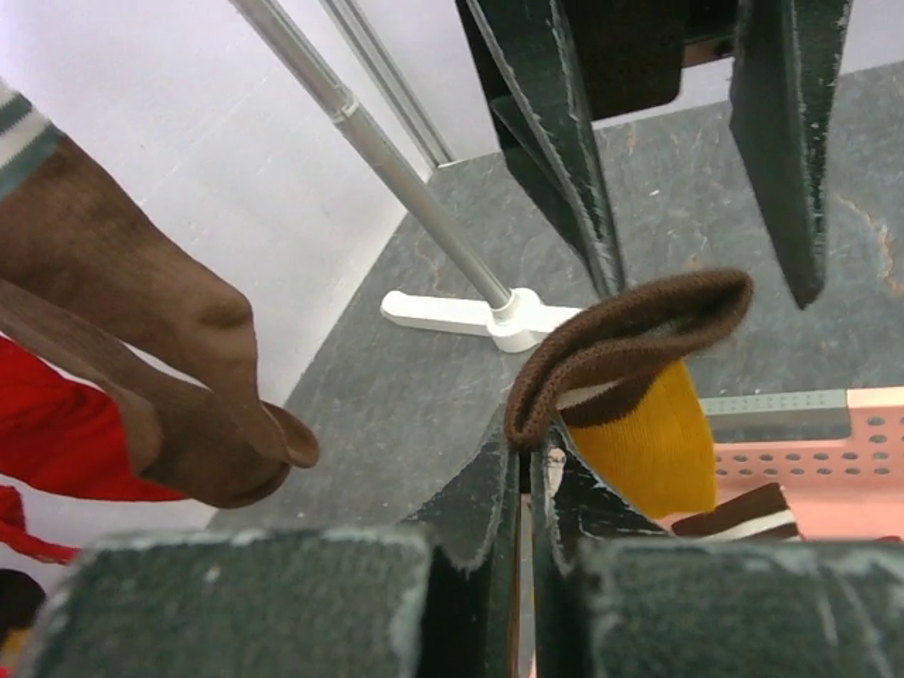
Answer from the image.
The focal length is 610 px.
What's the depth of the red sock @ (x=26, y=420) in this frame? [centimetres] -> ~36.4 cm
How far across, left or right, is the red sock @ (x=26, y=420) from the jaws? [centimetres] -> 30.5 cm to the left
